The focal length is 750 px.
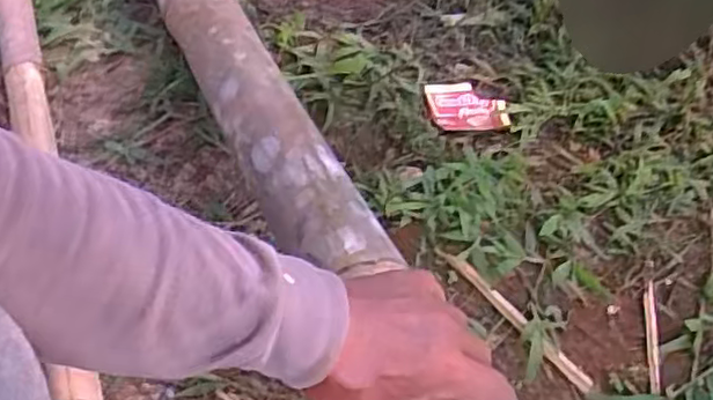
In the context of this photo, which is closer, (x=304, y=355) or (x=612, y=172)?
(x=304, y=355)

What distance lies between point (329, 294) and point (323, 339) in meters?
0.027

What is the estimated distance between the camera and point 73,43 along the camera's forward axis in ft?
2.764

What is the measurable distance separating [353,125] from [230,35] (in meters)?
0.175

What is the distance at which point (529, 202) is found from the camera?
757 millimetres

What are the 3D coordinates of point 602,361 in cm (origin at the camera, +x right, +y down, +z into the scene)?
(22.2, 14.6, 67.7)

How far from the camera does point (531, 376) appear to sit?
0.652 metres

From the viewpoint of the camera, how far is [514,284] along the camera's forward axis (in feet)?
2.298

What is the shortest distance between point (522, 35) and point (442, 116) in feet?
0.674

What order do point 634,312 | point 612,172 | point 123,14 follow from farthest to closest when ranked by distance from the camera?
point 123,14, point 612,172, point 634,312

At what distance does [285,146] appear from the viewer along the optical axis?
1.973 feet

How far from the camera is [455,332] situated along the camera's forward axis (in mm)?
461

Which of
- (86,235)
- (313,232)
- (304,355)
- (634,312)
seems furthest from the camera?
(634,312)

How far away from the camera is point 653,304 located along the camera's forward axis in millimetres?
708

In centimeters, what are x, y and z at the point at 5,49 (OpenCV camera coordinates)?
(-38.8, -16.7, 82.7)

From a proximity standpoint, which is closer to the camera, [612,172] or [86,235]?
[86,235]

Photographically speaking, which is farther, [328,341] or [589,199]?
[589,199]

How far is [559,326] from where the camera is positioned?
67.4cm

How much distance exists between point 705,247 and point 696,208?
50mm

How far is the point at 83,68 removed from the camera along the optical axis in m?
0.828

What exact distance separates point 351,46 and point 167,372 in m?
0.568

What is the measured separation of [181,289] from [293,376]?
9.0cm

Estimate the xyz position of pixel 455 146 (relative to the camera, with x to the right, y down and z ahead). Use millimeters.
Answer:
(106, -57, 799)
